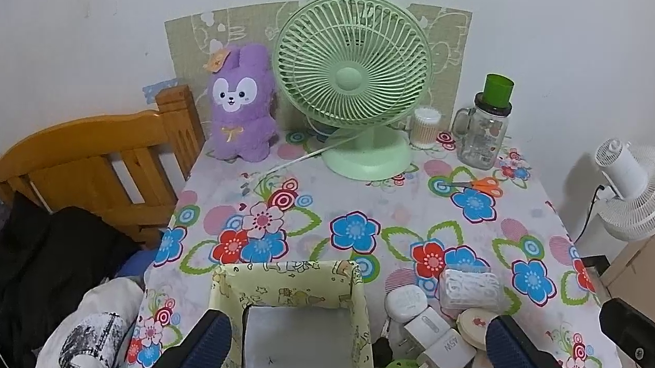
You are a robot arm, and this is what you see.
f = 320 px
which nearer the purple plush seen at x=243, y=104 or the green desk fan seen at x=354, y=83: The green desk fan.
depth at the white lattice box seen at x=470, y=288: 0.403m.
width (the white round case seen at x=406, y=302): 0.055m.
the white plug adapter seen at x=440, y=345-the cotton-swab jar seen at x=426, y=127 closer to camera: The white plug adapter.
